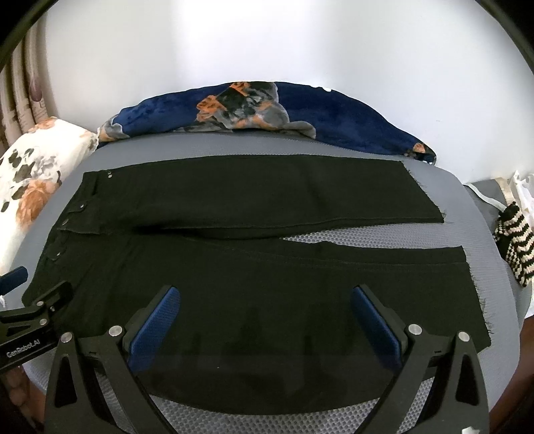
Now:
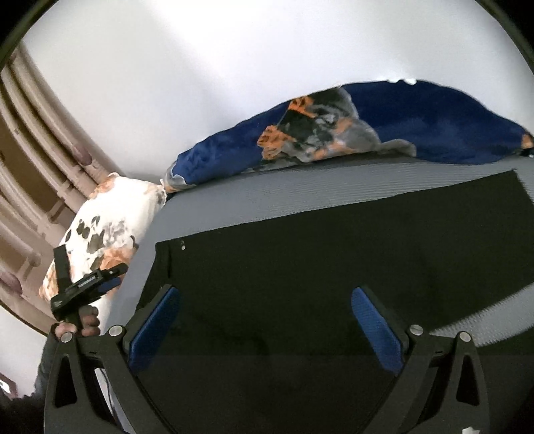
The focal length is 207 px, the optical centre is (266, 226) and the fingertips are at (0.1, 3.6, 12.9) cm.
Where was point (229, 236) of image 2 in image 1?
[159, 168]
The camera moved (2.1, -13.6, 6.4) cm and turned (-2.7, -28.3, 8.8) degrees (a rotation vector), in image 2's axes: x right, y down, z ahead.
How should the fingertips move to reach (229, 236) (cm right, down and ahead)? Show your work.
Match in image 1: (159, 168)
Lens distortion: too large to triangulate
Depth by eye ≈ 36.7 cm
Right of the camera = (x - centre x) · depth / focal length = (229 - 266) · 36.7 / 207 = -6.6 cm
Down from the camera = (y - centre y) · depth / focal length = (236 - 226) · 36.7 / 207 = 1.8 cm
From the fingertips = (right, down, depth) - fingertips = (-6.6, 1.8, 36.7) - (0.1, 3.6, 12.9) = (-6.7, -1.8, 23.8) cm
Is that point where the fingertips would close? no
